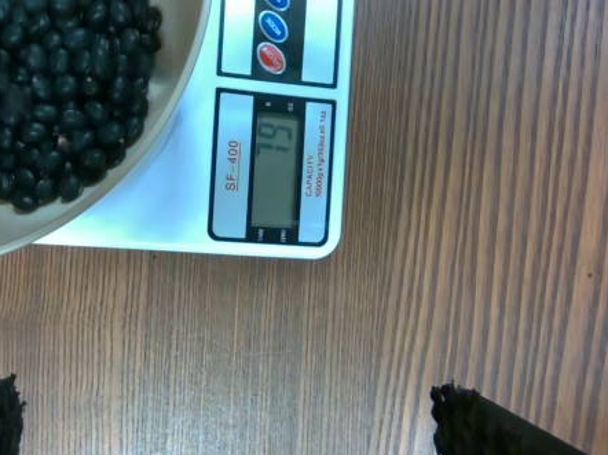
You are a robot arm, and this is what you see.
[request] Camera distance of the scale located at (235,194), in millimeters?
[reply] The scale located at (235,194) appears at a camera distance of 200 mm.
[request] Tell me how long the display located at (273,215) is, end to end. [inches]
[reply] Measured along its longest side, the display located at (273,215) is about 2.0 in.
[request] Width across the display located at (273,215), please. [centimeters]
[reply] Measured across, the display located at (273,215) comes to 1.9 cm.
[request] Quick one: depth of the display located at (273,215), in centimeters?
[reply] The depth of the display located at (273,215) is 20.3 cm.
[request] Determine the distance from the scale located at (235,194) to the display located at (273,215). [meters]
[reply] Taking depth into account, the scale located at (235,194) and the display located at (273,215) are 0.019 m apart.
